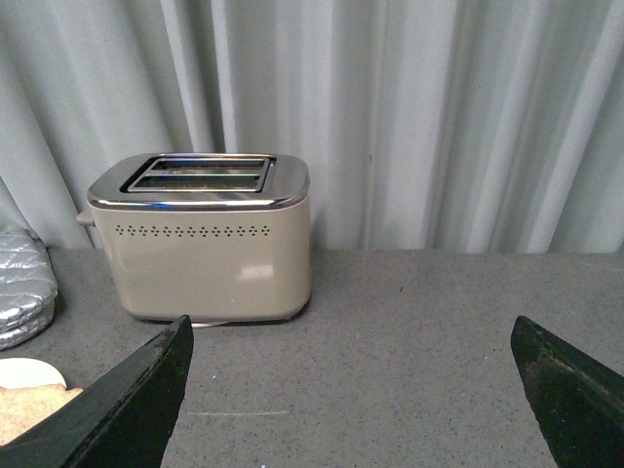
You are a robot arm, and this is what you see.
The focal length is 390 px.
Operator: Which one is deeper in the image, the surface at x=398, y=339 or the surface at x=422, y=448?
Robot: The surface at x=398, y=339.
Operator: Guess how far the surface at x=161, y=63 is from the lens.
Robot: 0.543 meters.
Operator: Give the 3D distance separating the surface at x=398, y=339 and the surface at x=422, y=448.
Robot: 0.141 meters.
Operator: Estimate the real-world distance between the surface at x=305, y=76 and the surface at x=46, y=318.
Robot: 0.480 meters.
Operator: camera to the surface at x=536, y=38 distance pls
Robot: 0.494 meters.
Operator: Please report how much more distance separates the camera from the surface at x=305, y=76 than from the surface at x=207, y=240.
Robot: 0.135 meters.
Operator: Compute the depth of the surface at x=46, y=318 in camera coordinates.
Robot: 0.499 meters.
